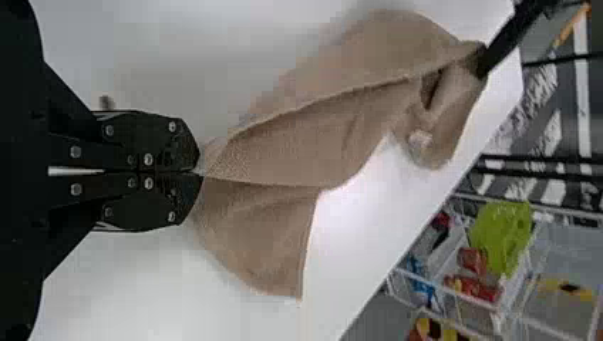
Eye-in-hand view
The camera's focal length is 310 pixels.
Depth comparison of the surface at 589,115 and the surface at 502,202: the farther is the surface at 589,115.
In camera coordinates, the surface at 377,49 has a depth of 0.40 meters.
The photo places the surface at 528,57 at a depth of 3.02 meters.
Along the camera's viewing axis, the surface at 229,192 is 0.31 meters out.
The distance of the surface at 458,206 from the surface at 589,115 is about 4.24 meters.
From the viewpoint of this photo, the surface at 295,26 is 0.35 meters away.
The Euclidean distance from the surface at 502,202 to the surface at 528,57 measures 2.16 meters.
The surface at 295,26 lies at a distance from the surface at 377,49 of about 0.12 meters.
